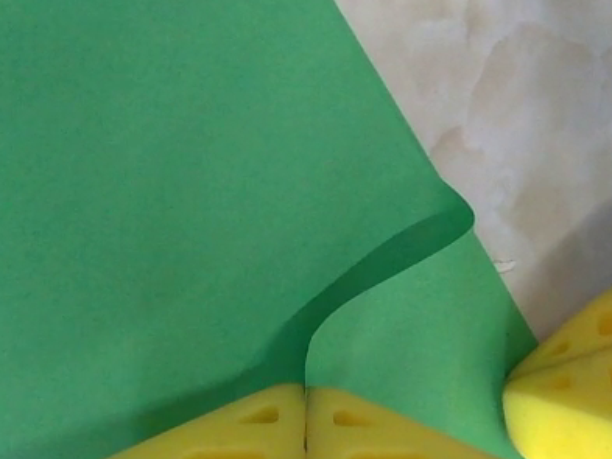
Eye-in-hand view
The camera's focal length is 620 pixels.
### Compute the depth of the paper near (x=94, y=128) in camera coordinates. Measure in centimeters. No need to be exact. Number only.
9

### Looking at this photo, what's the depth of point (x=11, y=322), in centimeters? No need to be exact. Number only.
8

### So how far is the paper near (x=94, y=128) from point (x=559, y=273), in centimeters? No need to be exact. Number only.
11

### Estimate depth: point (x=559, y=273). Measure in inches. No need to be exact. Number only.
6

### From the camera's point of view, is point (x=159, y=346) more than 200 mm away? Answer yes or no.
no

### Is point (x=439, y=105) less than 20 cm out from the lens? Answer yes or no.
yes

